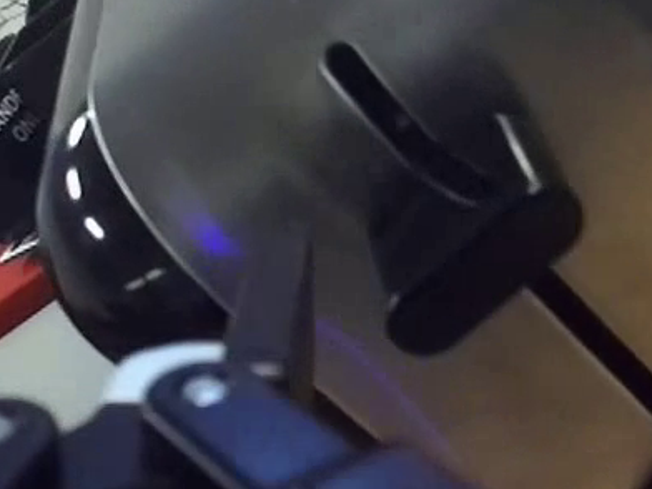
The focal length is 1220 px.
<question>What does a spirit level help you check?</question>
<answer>Whether a surface is level or upright</answer>
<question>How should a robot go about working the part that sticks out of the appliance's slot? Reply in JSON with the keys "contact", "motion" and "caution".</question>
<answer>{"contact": "the black knob of the lever", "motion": "push steadily along the line of the slot", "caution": "do not push sideways or scrape the metal casing"}</answer>
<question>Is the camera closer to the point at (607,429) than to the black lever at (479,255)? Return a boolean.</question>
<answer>False</answer>
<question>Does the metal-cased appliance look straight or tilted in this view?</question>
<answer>It looks tilted in this view.</answer>
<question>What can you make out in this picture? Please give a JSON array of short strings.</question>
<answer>["shiny metal appliance casing", "black lever", "dark slot", "glossy black edge of the appliance", "dark blue and black gripper parts", "red object at the left edge", "black item with pale lettering"]</answer>
